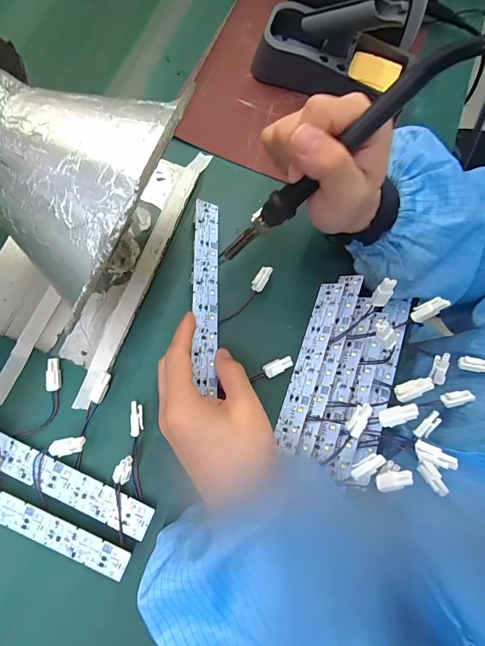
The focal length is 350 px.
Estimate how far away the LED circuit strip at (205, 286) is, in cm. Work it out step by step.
Edges: (206, 201), (204, 395)
Actual size ≈ 17.4 cm
Size in pixels = √((206 - 204)² + (395 - 201)²) = 194 px
Depth = focal length × actual size / size in pixels = 350 × 17.4 / 194 = 31.4 cm
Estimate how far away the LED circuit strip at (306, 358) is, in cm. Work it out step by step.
Edges: (335, 283), (283, 450)
Actual size ≈ 15.3 cm
Size in pixels = √((335 - 283)² + (450 - 283)²) = 175 px
Depth = focal length × actual size / size in pixels = 350 × 15.3 / 175 = 30.6 cm
